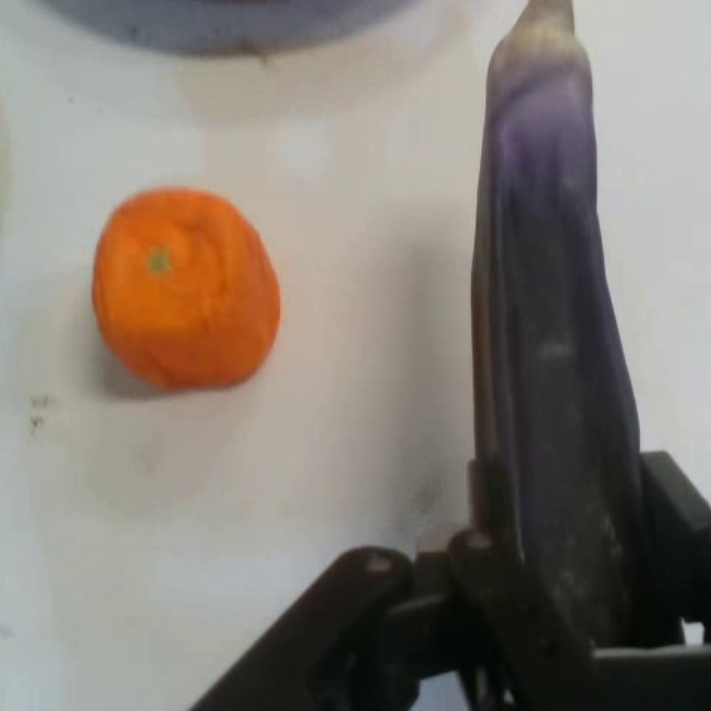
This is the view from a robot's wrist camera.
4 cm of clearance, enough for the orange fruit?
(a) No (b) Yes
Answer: (a)
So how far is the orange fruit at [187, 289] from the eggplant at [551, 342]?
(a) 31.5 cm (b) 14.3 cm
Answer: (b)
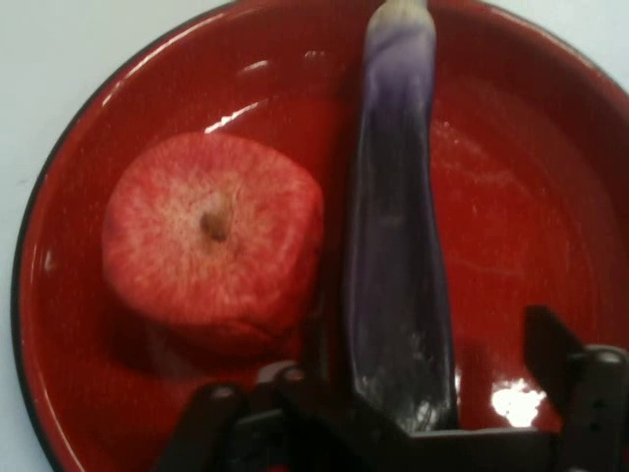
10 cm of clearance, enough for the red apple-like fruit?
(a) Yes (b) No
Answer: (a)
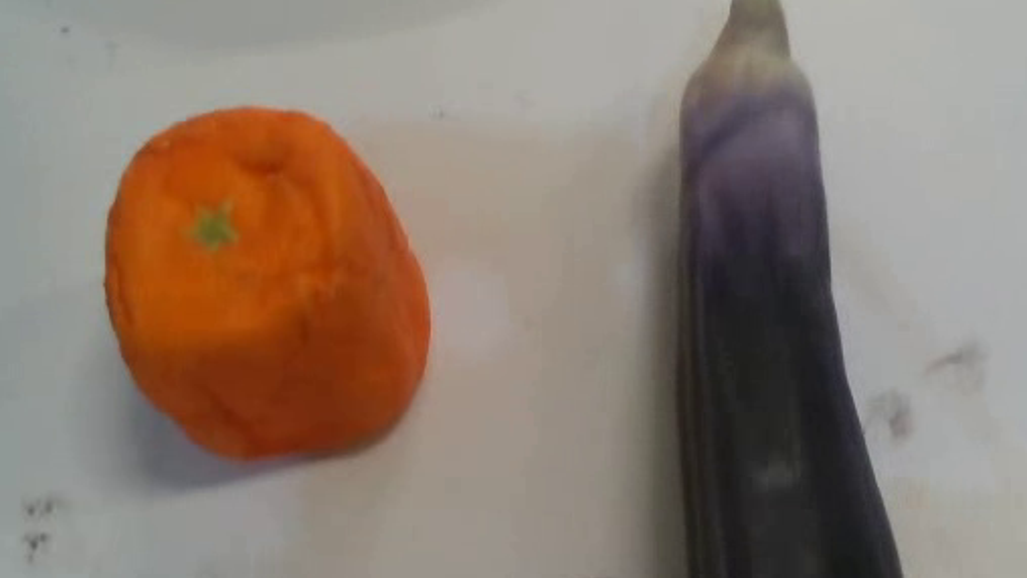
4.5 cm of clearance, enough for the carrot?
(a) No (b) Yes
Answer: (a)
